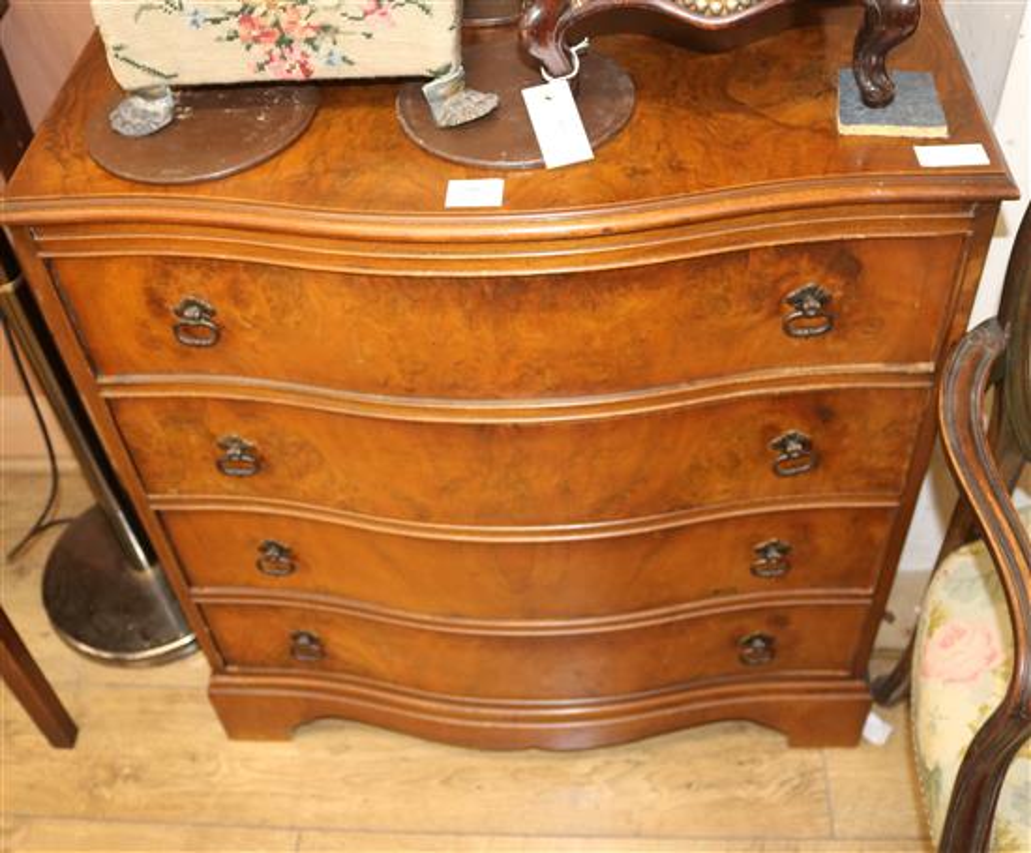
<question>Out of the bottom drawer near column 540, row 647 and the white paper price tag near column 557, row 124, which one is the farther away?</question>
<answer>The bottom drawer, by depth.</answer>
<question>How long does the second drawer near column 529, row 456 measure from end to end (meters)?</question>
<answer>It's about 0.696 m long.</answer>
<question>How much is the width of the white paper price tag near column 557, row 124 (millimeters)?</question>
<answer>Looks like 38 mm.</answer>
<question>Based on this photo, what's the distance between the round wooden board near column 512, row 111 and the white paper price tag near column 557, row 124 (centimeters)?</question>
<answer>I'd say 4.6 cm.</answer>
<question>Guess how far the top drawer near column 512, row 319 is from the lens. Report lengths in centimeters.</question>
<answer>152.9 cm.</answer>
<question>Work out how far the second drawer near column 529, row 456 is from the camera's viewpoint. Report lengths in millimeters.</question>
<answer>I'd say 1634 mm.</answer>
